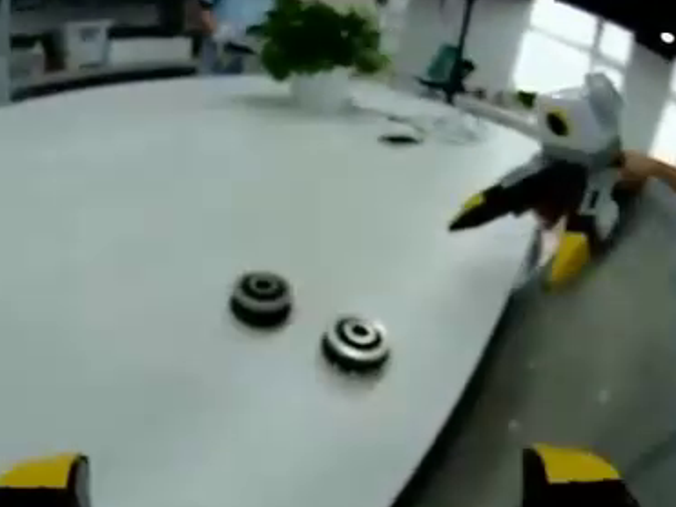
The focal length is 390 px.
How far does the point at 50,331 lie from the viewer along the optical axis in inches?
7.89

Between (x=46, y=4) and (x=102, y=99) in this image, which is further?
(x=46, y=4)

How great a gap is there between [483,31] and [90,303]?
5125 millimetres

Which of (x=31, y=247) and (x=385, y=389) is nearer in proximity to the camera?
(x=385, y=389)

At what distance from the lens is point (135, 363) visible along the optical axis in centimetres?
20.2

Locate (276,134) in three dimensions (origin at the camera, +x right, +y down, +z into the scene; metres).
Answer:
(-0.111, -0.221, 0.685)

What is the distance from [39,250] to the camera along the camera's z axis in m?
0.265

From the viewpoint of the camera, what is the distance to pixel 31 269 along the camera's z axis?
0.796 ft

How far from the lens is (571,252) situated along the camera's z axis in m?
0.267

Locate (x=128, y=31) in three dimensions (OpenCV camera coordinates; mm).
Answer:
(-1453, -1638, 2159)

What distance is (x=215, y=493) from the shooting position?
15.0 centimetres

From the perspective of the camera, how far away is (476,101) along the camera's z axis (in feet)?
11.074

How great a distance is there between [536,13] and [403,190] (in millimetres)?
4779

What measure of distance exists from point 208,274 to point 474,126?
4.362ft

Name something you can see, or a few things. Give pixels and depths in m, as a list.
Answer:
- potted plant (317, 37): 0.812 m

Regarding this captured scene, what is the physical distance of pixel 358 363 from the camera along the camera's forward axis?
0.231 metres

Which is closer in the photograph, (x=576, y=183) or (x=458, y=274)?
(x=576, y=183)

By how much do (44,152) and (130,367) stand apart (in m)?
0.467
